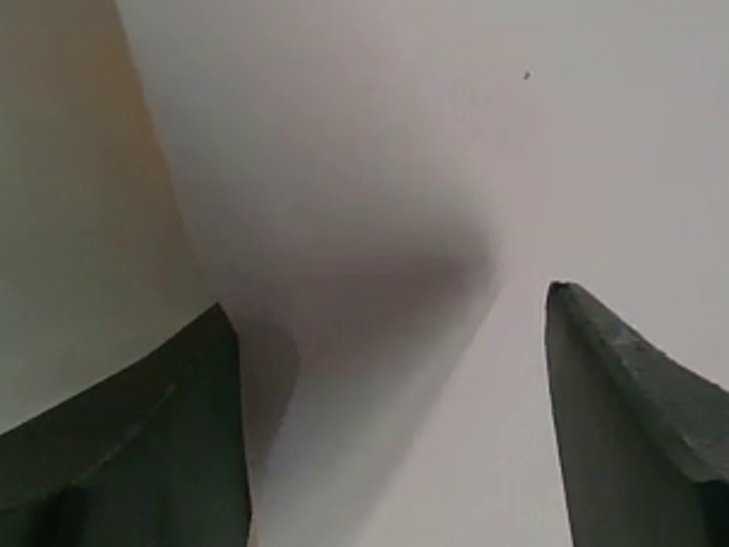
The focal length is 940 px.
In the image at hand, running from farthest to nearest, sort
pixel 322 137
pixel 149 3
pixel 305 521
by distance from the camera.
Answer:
pixel 305 521 → pixel 322 137 → pixel 149 3

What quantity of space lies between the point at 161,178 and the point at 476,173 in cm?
5.4

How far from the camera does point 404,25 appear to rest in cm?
13.3

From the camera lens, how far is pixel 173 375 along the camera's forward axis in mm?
105

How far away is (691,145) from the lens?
180 mm

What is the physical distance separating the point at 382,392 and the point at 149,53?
0.287 ft

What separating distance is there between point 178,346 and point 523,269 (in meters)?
0.085

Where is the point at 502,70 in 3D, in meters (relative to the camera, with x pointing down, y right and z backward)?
(-0.032, 0.022, -0.147)

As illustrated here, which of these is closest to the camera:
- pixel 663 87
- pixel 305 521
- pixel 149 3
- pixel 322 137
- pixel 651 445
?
pixel 651 445

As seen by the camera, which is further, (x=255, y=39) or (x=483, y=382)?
(x=483, y=382)

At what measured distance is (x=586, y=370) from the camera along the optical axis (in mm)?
116

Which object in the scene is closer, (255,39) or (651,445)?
(651,445)

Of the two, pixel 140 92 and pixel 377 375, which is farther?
pixel 377 375

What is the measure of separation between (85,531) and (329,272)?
0.089m

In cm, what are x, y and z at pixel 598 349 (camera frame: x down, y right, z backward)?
(0.9, 2.7, -11.0)

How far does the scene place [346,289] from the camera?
0.162 meters

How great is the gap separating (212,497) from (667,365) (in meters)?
0.054

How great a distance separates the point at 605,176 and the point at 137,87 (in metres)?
0.091

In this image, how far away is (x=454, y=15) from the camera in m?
0.137

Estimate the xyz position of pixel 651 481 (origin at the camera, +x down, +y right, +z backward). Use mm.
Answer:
(18, 26, -84)

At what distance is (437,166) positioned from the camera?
154 mm

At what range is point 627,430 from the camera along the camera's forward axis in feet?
0.306

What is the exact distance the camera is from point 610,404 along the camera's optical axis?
101 mm
